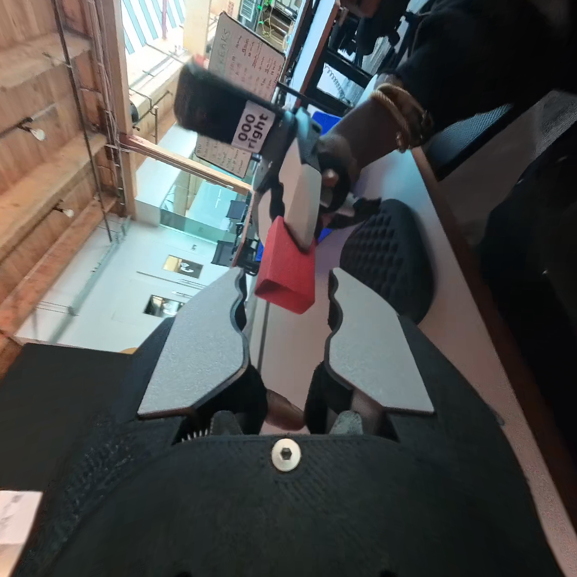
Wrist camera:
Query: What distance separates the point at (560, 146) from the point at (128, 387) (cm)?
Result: 33 cm.
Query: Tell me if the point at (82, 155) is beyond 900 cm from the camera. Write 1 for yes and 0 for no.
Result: 0
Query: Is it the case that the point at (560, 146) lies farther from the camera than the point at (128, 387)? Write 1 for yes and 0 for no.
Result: 1
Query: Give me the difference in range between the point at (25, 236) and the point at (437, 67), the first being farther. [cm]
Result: 319 cm.
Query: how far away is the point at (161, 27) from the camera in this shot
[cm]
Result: 468 cm.
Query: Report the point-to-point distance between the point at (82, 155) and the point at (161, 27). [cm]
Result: 328 cm.
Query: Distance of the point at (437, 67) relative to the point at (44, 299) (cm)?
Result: 574 cm.
